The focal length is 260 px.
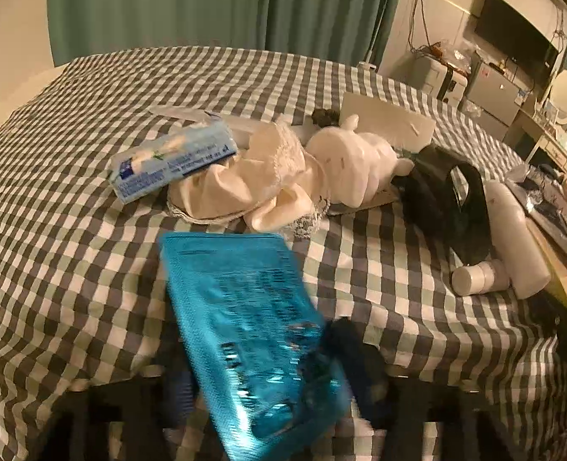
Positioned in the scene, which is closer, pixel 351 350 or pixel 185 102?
pixel 351 350

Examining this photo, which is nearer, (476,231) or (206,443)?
(206,443)

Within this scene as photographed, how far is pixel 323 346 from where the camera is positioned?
95 mm

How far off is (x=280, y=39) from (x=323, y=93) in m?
1.802

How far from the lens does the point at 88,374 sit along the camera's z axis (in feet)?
0.279

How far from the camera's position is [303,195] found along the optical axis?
0.138m

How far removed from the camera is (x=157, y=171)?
12.5cm

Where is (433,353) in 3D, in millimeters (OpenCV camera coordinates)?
(81, 63, 110)

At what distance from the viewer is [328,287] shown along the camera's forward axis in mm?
130

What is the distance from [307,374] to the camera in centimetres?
8.5

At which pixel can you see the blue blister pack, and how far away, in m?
(254,346), 0.085 m

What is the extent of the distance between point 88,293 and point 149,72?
31.8cm

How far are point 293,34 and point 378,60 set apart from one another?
63.5 cm

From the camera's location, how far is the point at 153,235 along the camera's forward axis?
0.134 meters

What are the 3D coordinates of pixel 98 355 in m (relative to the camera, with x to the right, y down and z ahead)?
(-0.091, 0.059, 0.092)

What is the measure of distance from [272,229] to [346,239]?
1.92 inches

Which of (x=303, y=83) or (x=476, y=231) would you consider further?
(x=303, y=83)

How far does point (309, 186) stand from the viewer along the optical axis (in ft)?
0.473

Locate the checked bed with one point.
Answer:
(74,261)
